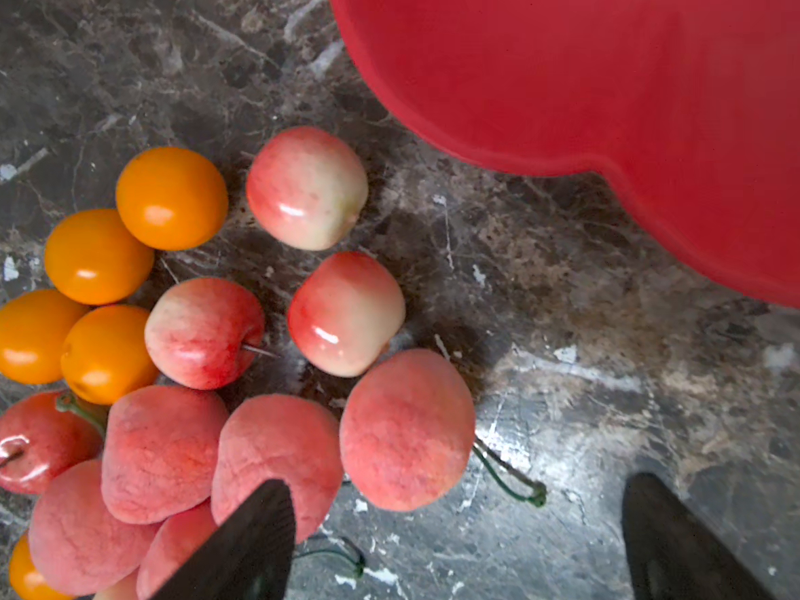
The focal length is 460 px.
Prompt: If the camera had to face away from the fruit bowl near x=793, y=30, which way would it rotate, right or left?
Response: Left

Prompt: From the viewpoint of someone looking back toward the camera, is the fruit bowl near x=793, y=30 on their left or right?
Response: Left

